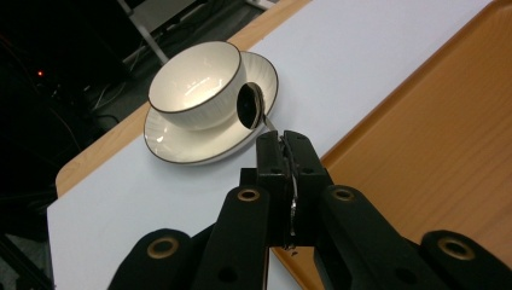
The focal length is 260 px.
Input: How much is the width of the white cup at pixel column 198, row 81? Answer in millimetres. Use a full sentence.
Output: The white cup at pixel column 198, row 81 is roughly 109 millimetres across.
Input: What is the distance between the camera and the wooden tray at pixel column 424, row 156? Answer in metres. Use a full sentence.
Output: The camera is separated from the wooden tray at pixel column 424, row 156 by 0.226 metres.
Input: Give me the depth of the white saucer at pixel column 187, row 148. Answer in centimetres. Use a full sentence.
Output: Looking through the camera, the white saucer at pixel column 187, row 148 is about 31.9 centimetres away.
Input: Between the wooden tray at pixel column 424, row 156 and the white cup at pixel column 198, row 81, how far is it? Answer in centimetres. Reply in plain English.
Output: Straight-line distance, the white cup at pixel column 198, row 81 to the wooden tray at pixel column 424, row 156: 26.5 centimetres.
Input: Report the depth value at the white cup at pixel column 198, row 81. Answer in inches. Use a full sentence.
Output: The white cup at pixel column 198, row 81 is at a depth of 13.4 inches.
